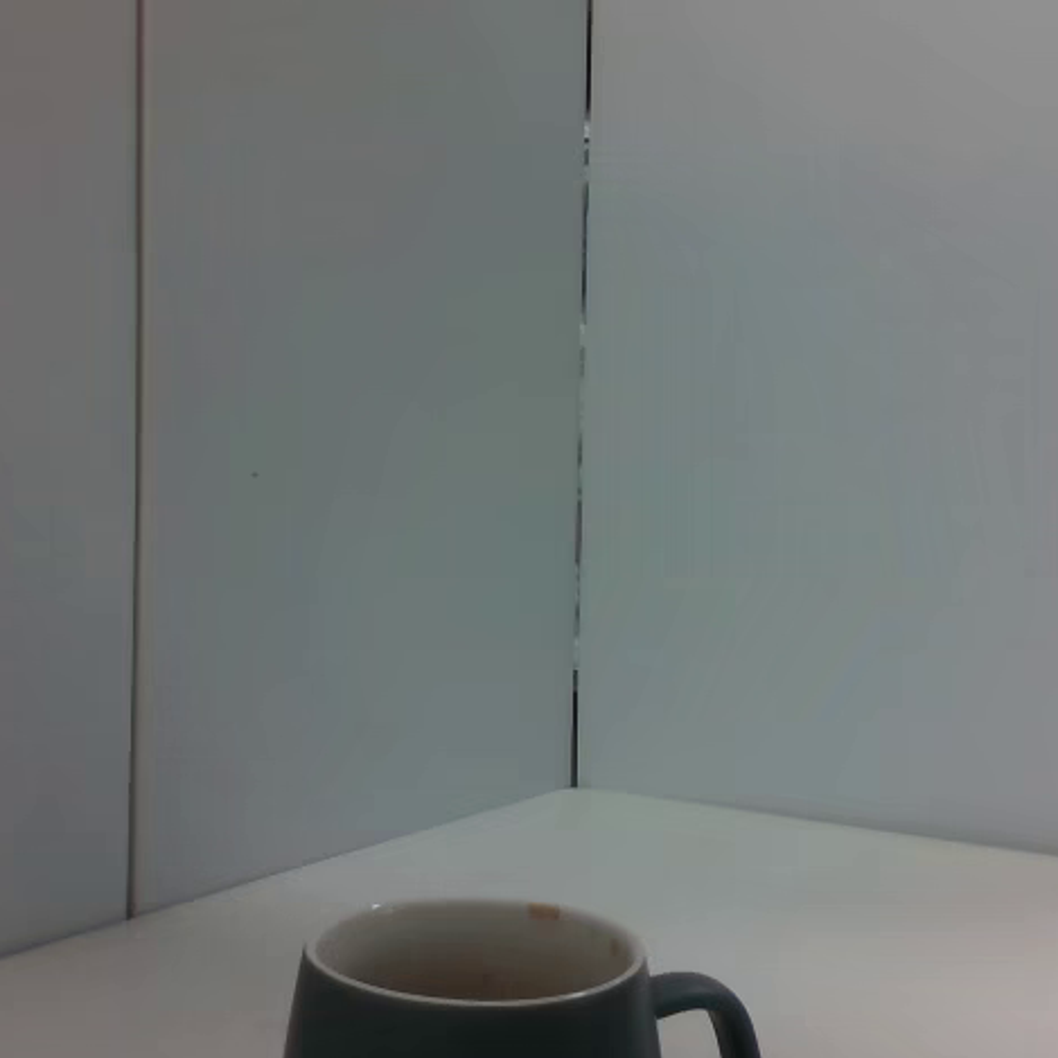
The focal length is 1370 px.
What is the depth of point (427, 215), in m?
0.784
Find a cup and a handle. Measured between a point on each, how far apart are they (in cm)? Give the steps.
Cup: at (443, 959), depth: about 35.5 cm
Handle: at (675, 991), depth: about 33.9 cm
Difference across the image: about 5.7 cm
Depth difference = 35.5 - 33.9 = 1.6 cm
Distance = sqrt(difference across the image^2 + depth difference^2) = sqrt(5.7^2 + 1.6^2) = 5.9 cm
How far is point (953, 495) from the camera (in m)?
0.793
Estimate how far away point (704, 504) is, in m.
0.876
